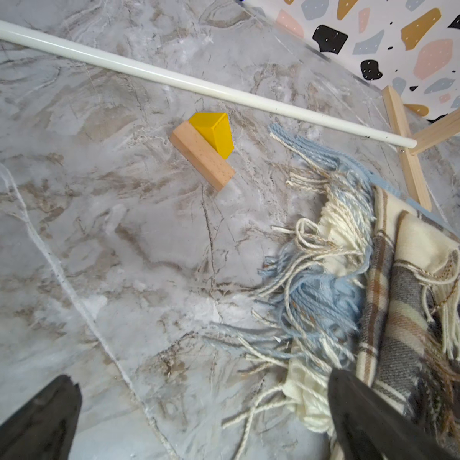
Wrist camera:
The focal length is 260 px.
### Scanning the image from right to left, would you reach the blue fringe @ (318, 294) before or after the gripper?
Before.

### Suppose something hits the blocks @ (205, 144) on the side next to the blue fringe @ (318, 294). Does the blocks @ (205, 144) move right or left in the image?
Left.

